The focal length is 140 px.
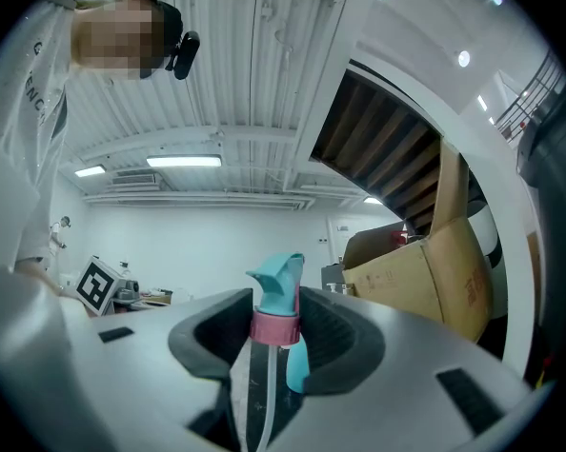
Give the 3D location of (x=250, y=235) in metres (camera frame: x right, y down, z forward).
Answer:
(-0.629, 0.186, 2.711)

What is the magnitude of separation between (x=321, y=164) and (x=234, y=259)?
218.0 cm

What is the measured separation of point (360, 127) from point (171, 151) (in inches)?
106.56

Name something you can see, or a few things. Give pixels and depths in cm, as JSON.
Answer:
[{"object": "collar", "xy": [276, 327], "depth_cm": 8.0}]

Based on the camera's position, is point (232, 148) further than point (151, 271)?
No

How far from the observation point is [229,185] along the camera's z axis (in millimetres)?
2740

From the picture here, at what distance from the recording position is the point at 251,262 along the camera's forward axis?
8.368 feet

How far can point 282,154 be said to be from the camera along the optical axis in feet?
6.94

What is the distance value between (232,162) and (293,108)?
4.160 ft

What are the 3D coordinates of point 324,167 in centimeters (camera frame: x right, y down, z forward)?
(65.3, -90.2, 210.8)

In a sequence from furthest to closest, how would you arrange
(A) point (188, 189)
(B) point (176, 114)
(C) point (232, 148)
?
(A) point (188, 189) > (C) point (232, 148) > (B) point (176, 114)

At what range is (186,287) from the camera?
2.18 meters

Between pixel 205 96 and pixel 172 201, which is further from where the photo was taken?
pixel 172 201

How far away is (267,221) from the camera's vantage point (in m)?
2.87

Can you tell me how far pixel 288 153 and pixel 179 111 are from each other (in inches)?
64.63

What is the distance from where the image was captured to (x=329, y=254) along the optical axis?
2.87 metres

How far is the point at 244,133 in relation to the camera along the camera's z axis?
5.110 ft

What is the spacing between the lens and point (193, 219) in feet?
8.55
